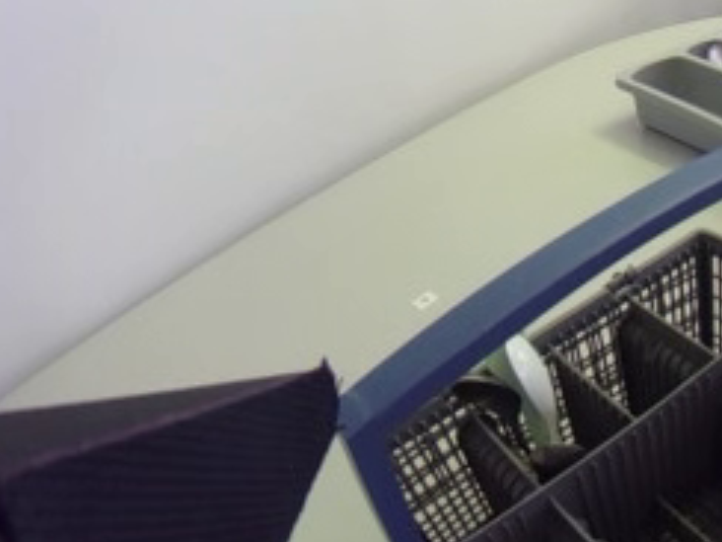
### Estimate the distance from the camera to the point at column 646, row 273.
31.9 cm

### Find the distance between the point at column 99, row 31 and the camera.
61.0 cm

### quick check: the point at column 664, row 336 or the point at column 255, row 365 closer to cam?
the point at column 664, row 336

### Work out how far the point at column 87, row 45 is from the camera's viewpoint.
61.1 cm

